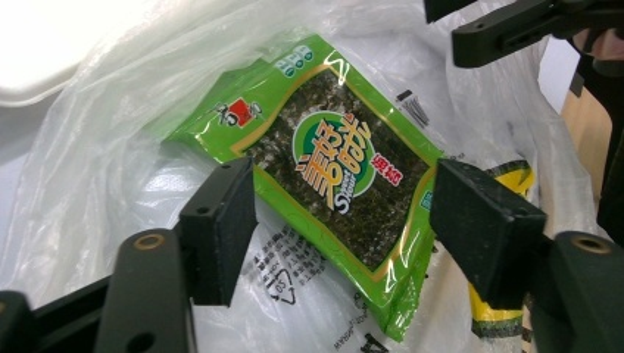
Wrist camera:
Work out how far point x=456, y=186 is from the camera's viewpoint. No need to be exact. Say it as you would aloud.

nine centimetres

I need to know which is nearer the camera, point x=202, y=174 or point x=424, y=81.

point x=202, y=174

What is the direct line distance between point x=348, y=272 and the bag located at x=94, y=169? No need to be exact. Say it as you would aloud.

twelve centimetres

Work out how far point x=324, y=312 is from point x=456, y=186. No need to be exact. Say it as you would aloud.

ten centimetres

how far between point x=424, y=81 and point x=268, y=113
No need to be exact. Say it as you would aloud.

fourteen centimetres

Compute the depth of the bag located at x=94, y=169 in camera coordinates. No need to be exact. Say it as you would aloud.

fourteen centimetres

Distance of point x=202, y=174 relative to point x=28, y=116? No need to be exact. Say it as you would aloud.

eight centimetres

Say whether point x=268, y=113 is located less than 9 centimetres from the camera that shot this.

no

